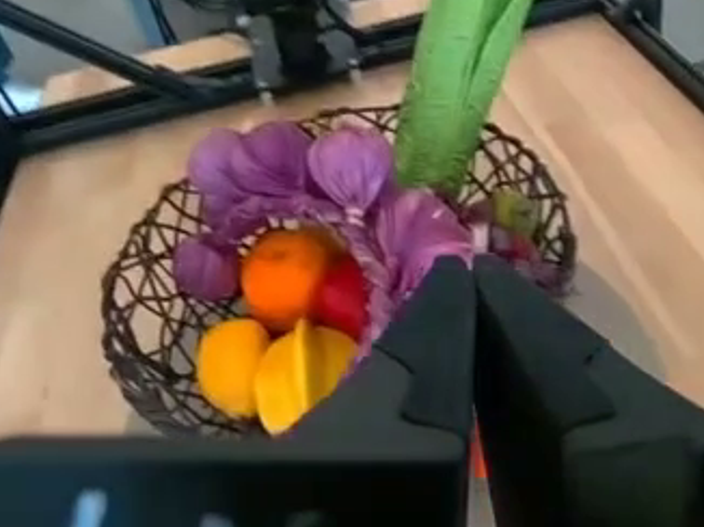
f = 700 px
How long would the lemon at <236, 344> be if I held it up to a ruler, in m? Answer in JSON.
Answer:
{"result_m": 0.064}
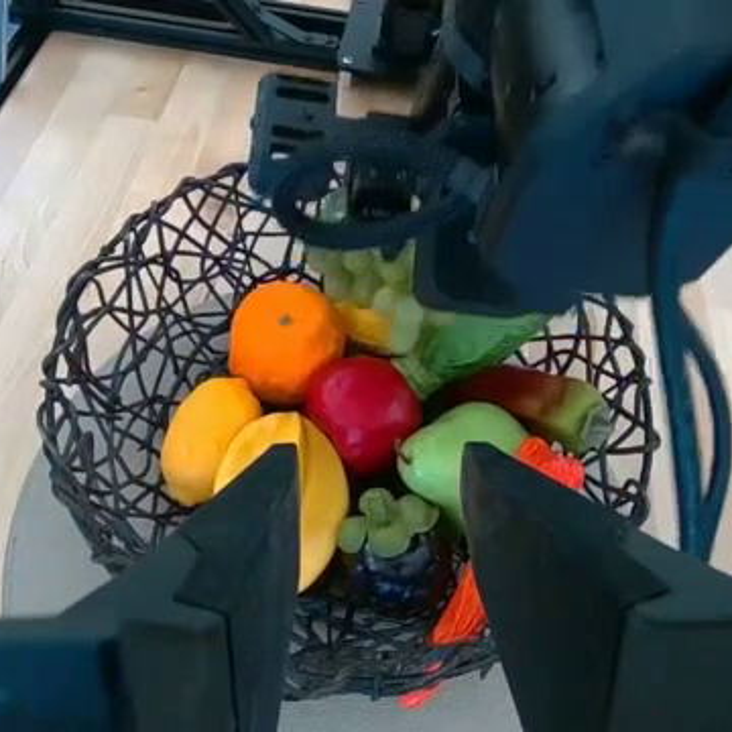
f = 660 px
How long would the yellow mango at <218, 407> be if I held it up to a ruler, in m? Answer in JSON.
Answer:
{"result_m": 0.077}
